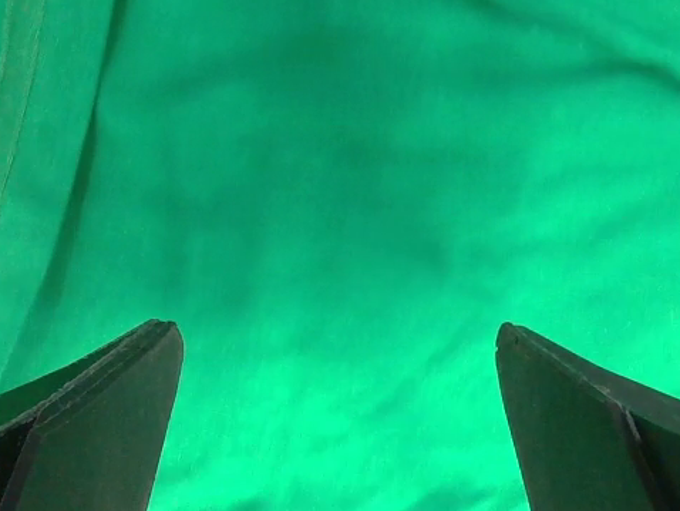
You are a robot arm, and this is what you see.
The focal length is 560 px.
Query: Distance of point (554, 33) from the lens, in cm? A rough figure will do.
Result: Roughly 14 centimeters
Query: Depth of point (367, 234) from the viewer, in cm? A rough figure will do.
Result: Roughly 16 centimeters
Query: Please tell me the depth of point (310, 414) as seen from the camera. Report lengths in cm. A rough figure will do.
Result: Roughly 19 centimeters
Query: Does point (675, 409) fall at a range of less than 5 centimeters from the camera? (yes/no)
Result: No
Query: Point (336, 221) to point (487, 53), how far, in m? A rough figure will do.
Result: Roughly 0.06 meters
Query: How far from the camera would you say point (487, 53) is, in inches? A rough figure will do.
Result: Roughly 6 inches
